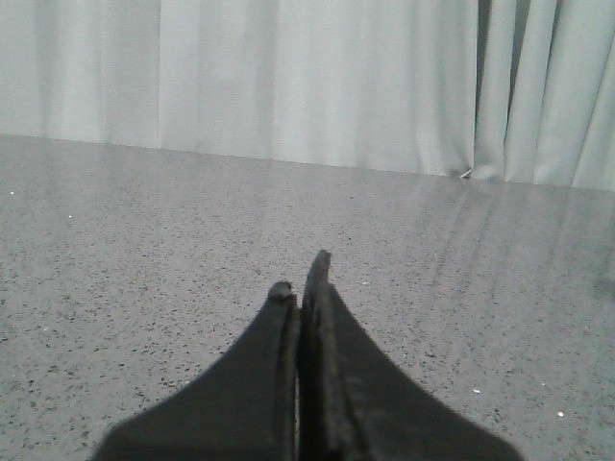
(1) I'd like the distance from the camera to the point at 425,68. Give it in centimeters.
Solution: Its depth is about 74.4 cm.
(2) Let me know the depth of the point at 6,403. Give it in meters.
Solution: Depth: 0.224 m.
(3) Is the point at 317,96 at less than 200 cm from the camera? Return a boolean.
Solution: true
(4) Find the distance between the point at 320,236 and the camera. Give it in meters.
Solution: Somewhere near 0.474 m.
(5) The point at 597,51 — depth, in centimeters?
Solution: About 74.5 cm from the camera.
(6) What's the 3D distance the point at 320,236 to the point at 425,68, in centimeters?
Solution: I'd say 40.5 cm.
